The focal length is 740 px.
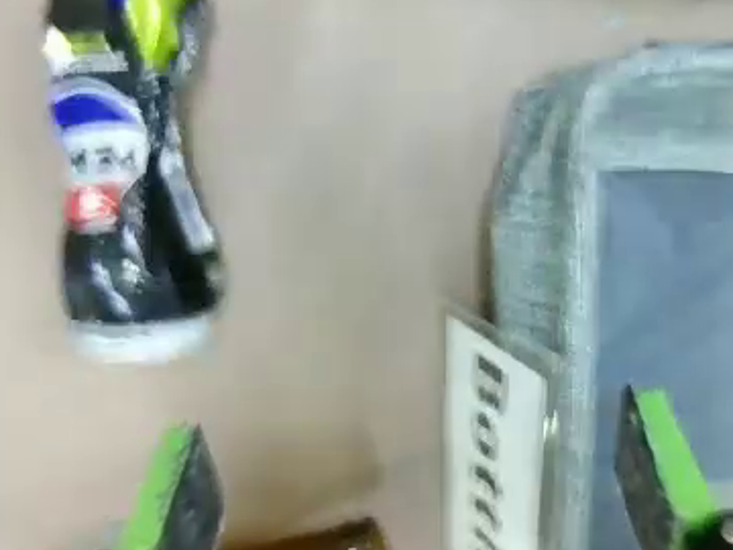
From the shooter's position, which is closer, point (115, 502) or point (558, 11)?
point (558, 11)

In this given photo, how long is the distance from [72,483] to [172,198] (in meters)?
0.15

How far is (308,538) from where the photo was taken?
0.28 meters

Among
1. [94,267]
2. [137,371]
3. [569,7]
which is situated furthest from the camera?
[137,371]

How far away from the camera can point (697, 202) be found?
27.9 cm

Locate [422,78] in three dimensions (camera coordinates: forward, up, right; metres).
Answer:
(0.274, 0.075, 0.021)

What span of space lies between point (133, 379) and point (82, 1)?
6.07 inches

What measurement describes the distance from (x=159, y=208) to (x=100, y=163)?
0.03 m

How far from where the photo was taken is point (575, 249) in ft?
0.68

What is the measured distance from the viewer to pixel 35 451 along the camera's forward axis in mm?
304

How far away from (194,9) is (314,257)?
105 millimetres

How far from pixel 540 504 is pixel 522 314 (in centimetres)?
6.3

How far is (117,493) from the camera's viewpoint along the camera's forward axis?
0.31m

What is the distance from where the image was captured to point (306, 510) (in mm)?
310

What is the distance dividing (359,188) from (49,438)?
0.576ft

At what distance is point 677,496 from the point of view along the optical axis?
0.10 m

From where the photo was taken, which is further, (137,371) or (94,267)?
(137,371)

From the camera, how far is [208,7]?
0.878 feet

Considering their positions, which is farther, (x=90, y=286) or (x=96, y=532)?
(x=96, y=532)

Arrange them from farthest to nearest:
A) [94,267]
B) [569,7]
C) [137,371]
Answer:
1. [137,371]
2. [569,7]
3. [94,267]

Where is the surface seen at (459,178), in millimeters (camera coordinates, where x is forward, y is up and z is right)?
(281, 37, 36)

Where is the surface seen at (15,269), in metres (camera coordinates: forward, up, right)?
(0.287, 0.001, -0.148)

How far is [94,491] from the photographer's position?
0.31m
